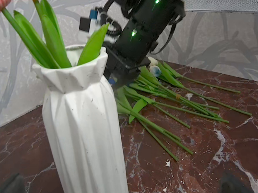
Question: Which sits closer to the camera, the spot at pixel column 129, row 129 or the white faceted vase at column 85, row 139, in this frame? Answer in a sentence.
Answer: The nearer one is the white faceted vase at column 85, row 139.

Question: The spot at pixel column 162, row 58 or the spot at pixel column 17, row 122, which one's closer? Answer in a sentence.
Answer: The spot at pixel column 17, row 122 is closer.

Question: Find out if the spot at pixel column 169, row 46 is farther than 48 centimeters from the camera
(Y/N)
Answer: Y

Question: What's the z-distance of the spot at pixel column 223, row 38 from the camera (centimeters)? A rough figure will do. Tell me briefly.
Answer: 67 centimeters, roughly.

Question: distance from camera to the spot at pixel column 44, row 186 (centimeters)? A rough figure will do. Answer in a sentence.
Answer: The depth is 37 centimeters.

